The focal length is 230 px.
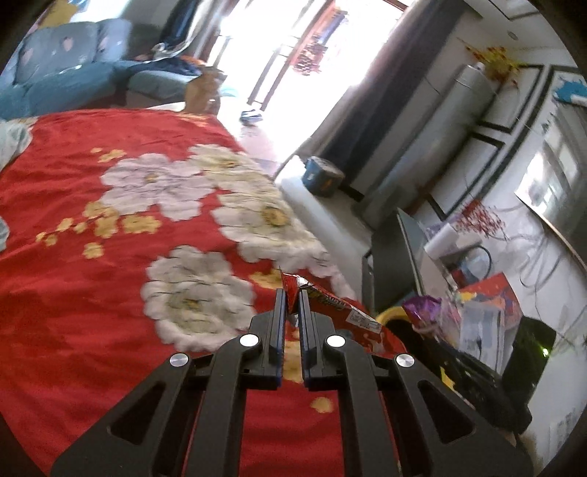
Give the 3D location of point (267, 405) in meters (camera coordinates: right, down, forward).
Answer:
(-0.020, 0.136, 0.149)

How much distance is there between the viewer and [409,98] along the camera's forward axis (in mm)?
1487

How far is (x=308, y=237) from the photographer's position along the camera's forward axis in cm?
33.1

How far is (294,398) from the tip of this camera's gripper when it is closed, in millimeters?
109

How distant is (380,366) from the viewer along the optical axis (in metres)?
0.073

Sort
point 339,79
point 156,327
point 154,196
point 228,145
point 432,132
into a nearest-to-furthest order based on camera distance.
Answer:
point 156,327 < point 154,196 < point 228,145 < point 432,132 < point 339,79

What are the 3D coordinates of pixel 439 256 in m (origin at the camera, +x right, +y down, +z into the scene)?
(0.774, 0.080, 0.999)

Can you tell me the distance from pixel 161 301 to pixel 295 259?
167 mm

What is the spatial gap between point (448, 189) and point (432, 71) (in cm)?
109.7

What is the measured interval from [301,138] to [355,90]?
30.03 inches

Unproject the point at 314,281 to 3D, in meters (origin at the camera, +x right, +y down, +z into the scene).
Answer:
(0.029, 0.051, 0.279)

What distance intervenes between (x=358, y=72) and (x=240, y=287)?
201.1 centimetres

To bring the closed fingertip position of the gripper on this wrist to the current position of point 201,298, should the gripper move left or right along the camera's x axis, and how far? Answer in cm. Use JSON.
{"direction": "left", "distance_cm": 8.3}

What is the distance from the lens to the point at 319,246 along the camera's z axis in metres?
0.323

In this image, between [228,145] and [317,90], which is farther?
[317,90]

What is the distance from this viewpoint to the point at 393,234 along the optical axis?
1191 millimetres

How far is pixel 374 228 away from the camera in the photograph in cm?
192.6

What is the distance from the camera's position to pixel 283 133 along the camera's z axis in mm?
1294

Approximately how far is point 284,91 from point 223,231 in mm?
2652

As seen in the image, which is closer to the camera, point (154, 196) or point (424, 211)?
point (154, 196)

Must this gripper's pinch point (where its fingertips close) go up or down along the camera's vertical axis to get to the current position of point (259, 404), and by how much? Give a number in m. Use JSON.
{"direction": "down", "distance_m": 0.099}

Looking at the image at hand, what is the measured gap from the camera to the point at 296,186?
5.944 ft

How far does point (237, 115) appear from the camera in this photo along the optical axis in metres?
1.133

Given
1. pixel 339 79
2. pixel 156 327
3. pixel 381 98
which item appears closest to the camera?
pixel 156 327

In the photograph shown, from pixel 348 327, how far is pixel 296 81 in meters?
2.981

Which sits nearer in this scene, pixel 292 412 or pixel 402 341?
pixel 292 412

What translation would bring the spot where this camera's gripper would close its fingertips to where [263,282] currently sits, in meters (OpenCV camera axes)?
(-0.031, 0.011, 0.115)
